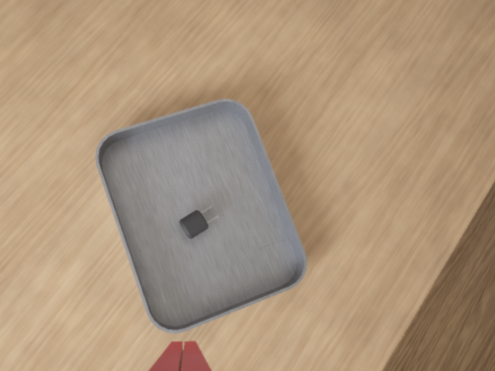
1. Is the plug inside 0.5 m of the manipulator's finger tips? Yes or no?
yes
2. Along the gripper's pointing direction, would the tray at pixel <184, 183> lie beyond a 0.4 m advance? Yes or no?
no
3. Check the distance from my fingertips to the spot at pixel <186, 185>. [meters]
0.29
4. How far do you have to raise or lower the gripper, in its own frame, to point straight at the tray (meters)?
up by 0.05
